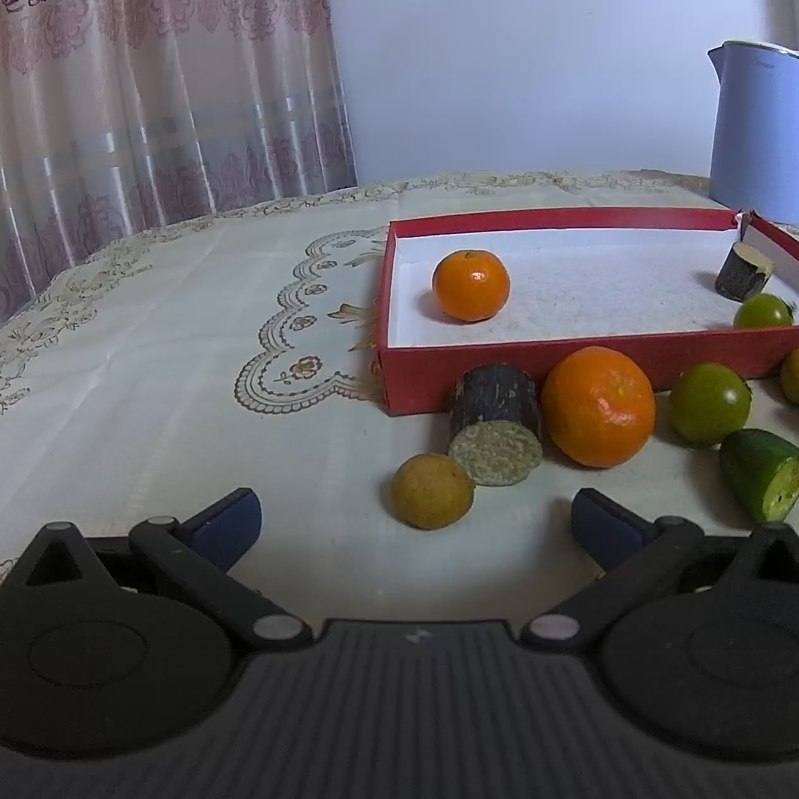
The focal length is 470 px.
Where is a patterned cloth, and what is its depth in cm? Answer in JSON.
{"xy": [136, 395], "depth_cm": 24.1}
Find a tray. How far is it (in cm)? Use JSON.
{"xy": [625, 280], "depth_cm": 29.4}
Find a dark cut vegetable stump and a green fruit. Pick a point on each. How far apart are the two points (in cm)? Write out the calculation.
Dark cut vegetable stump: at (495, 417), depth ≈ 15.4 cm
Green fruit: at (709, 400), depth ≈ 15.8 cm
Difference across the image ≈ 8.8 cm
Depth difference = 15.8 - 15.4 = 0.4 cm
Total distance = √(difference across the image² + depth difference²) = √(8.8² + 0.4²) = 8.8 cm
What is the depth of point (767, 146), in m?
0.397
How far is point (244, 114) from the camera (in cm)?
92.1
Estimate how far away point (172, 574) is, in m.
0.070
